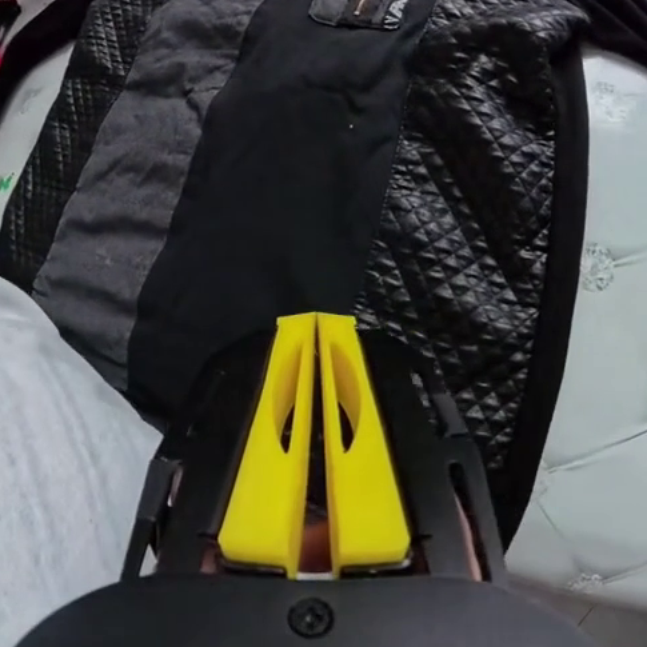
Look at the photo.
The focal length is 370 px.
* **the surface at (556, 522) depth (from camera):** 20 centimeters.
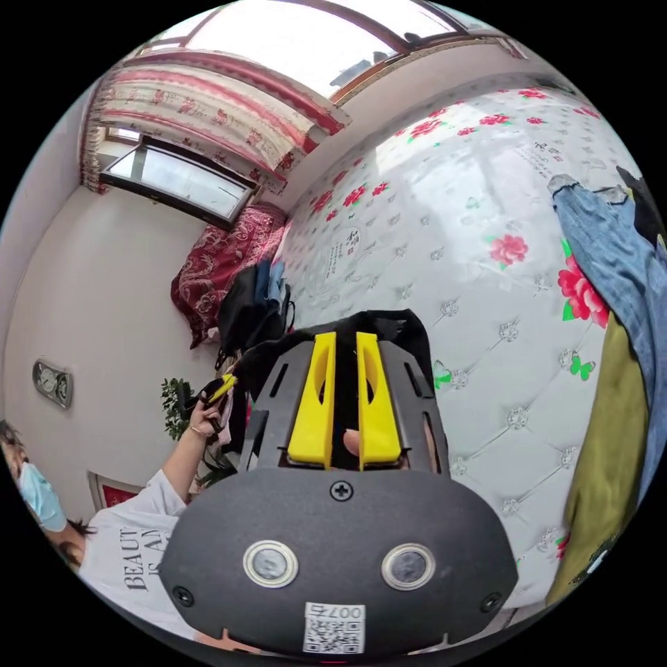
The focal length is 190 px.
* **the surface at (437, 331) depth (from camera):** 33 centimeters.
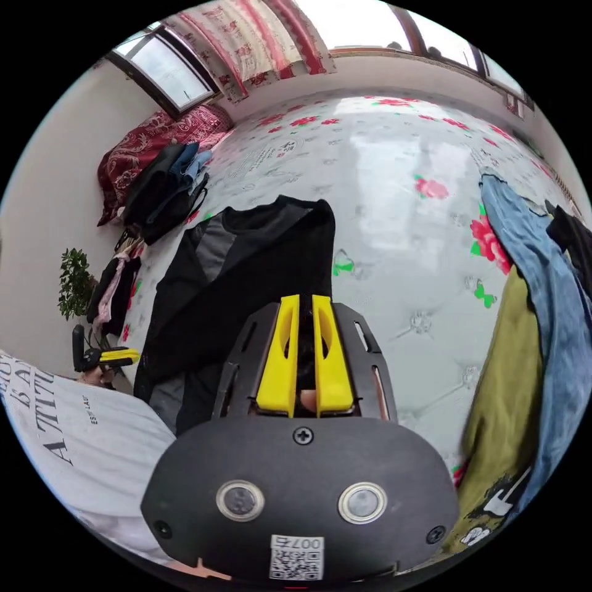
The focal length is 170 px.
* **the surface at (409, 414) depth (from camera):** 17 centimeters.
